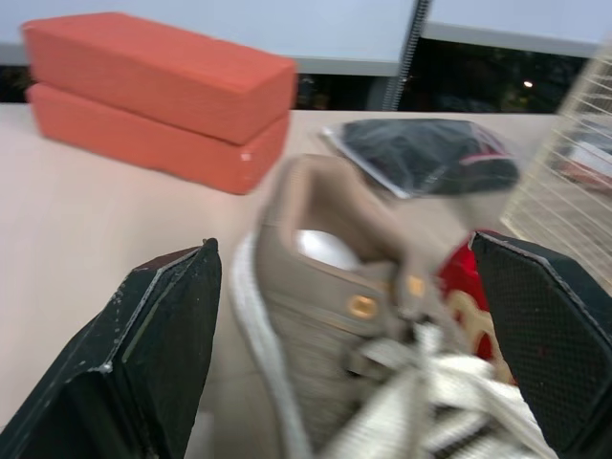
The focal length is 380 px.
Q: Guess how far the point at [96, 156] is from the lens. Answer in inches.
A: 12.0
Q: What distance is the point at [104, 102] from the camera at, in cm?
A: 29.3
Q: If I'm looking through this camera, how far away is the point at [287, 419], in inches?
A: 5.8
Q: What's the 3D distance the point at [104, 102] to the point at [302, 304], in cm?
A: 24.9
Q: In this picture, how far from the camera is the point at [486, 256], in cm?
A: 9.7
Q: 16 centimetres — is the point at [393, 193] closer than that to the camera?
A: no
